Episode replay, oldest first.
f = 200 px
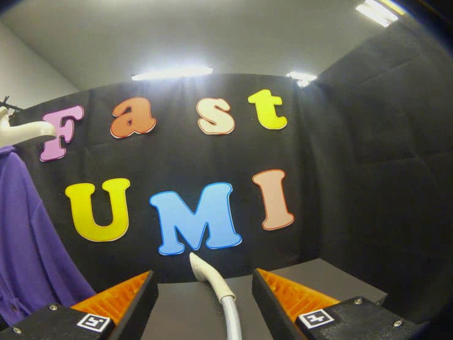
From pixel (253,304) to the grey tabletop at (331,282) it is 0.198 meters.
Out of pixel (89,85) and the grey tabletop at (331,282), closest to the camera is the grey tabletop at (331,282).
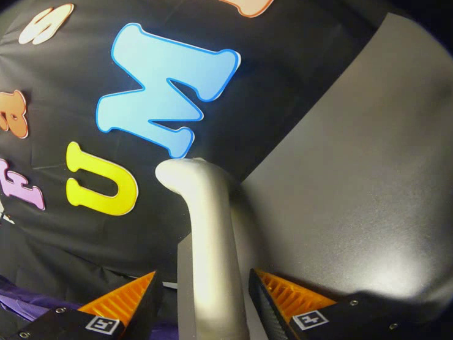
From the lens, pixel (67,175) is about 0.567 meters away.
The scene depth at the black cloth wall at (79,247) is 0.764 meters.
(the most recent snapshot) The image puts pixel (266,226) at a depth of 0.180 meters.
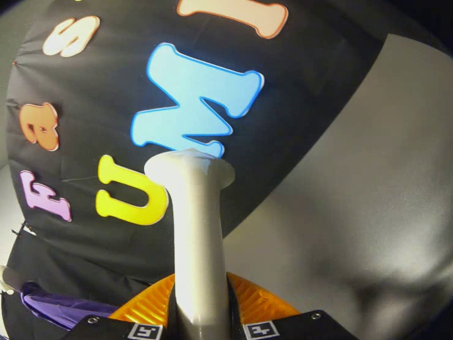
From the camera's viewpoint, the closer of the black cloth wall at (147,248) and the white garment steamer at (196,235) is the white garment steamer.
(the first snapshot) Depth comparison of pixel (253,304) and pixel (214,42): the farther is pixel (214,42).
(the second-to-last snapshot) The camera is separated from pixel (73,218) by 0.679 meters.
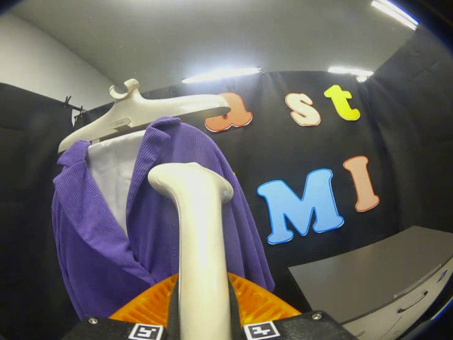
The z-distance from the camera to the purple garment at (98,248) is 0.215 meters.
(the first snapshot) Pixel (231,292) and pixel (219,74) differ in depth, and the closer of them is pixel (231,292).
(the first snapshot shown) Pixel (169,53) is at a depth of 2.349 meters.
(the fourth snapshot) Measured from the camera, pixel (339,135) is 0.885 meters away.
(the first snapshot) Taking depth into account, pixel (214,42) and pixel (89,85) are 2.336 meters apart.
